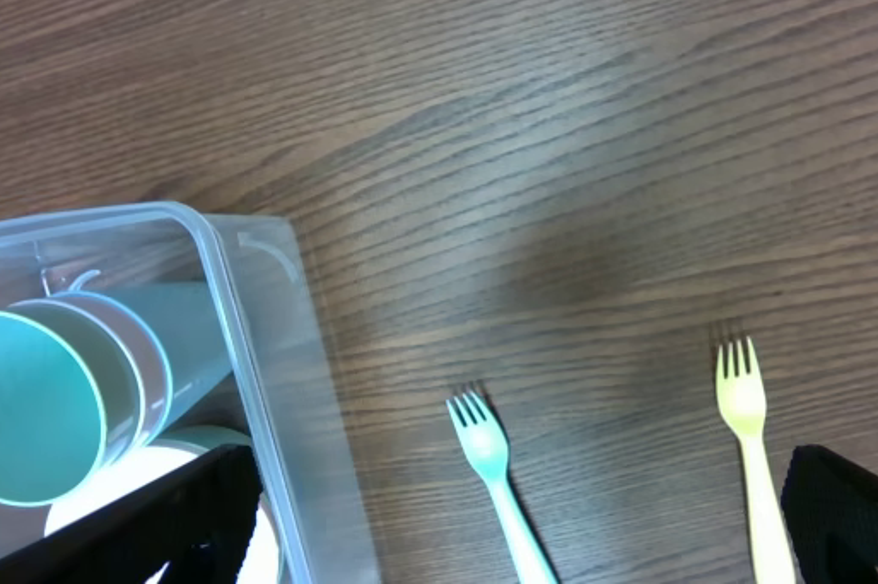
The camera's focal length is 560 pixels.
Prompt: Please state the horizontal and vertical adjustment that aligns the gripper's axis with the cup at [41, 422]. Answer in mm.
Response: 183 mm to the left and 69 mm down.

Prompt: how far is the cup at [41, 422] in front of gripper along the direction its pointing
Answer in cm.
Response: Approximately 9.6 cm.

